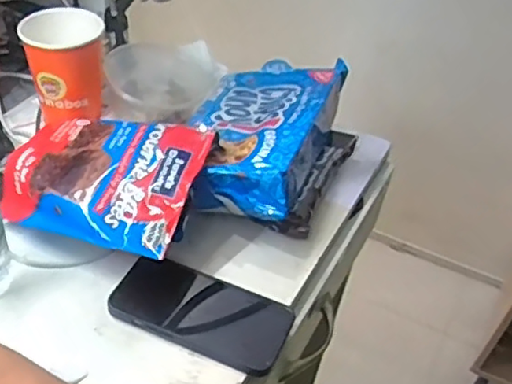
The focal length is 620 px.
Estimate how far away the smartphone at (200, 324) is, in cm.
52.5
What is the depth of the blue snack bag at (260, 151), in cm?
61.9
